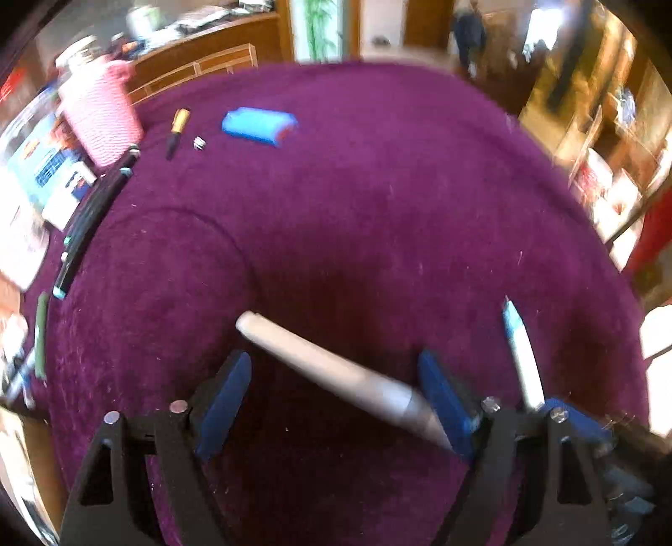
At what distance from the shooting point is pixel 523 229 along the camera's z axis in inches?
6.20

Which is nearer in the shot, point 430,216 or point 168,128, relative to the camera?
point 430,216

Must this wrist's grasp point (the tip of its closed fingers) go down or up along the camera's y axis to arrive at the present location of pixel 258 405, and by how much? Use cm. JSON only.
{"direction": "down", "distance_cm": 2.5}

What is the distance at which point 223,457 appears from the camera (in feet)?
0.321

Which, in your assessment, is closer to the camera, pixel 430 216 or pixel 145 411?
pixel 145 411

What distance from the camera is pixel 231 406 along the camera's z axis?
8.4 centimetres

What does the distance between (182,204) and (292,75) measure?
0.269 metres

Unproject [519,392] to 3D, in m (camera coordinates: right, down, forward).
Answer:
(0.104, 0.062, 0.108)

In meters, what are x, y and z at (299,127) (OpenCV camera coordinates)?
(-0.033, -0.145, 0.210)

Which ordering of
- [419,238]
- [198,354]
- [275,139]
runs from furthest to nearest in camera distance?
[275,139] → [419,238] → [198,354]

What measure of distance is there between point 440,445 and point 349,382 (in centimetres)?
5.5

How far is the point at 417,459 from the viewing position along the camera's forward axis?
0.320 feet

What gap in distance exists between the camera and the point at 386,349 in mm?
123

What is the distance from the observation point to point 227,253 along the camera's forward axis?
149 mm

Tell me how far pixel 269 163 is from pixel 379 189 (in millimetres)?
90

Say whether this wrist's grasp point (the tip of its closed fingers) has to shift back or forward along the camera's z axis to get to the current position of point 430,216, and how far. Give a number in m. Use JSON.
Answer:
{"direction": "forward", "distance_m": 0.029}

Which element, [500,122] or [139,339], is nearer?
[139,339]

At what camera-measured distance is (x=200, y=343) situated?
12.4 centimetres

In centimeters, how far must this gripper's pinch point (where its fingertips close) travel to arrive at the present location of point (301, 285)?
3.8

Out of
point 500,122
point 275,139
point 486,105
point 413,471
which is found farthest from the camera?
point 486,105

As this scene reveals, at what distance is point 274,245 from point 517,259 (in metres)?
0.162

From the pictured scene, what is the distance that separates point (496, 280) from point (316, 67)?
38.8cm

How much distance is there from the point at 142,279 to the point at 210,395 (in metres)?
0.118

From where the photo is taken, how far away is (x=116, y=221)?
16.8 cm

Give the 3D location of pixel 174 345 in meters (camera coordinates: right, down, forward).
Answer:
(-0.090, 0.036, 0.123)

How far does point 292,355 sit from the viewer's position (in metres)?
0.113

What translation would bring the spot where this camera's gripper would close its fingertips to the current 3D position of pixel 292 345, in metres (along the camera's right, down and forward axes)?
(-0.019, -0.005, -0.015)
